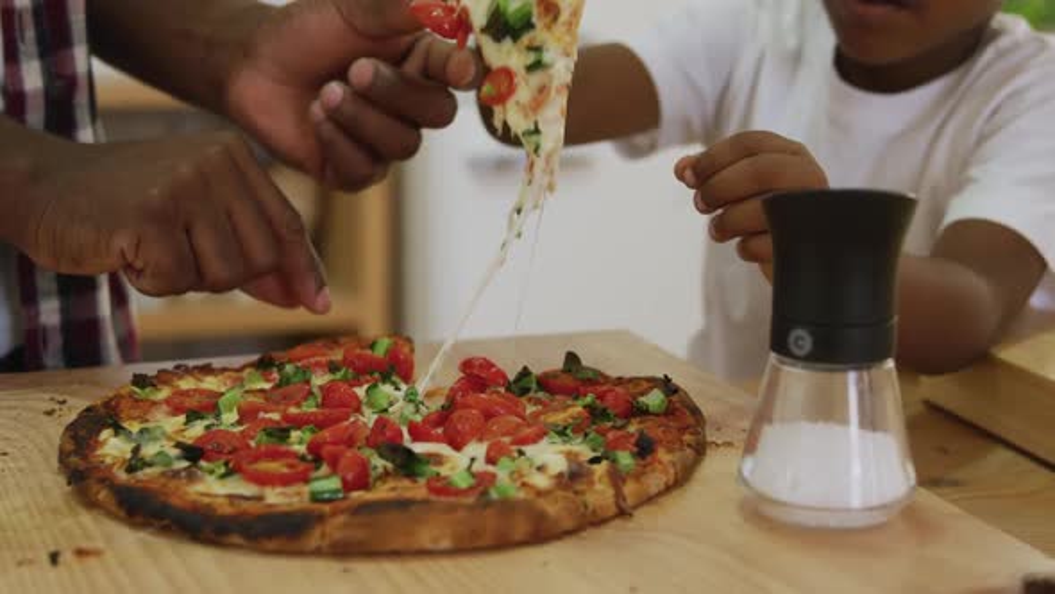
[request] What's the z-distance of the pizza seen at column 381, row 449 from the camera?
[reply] around 88.5cm
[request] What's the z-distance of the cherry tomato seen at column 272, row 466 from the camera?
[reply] around 88.1cm
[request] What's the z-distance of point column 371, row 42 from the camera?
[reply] around 115.1cm
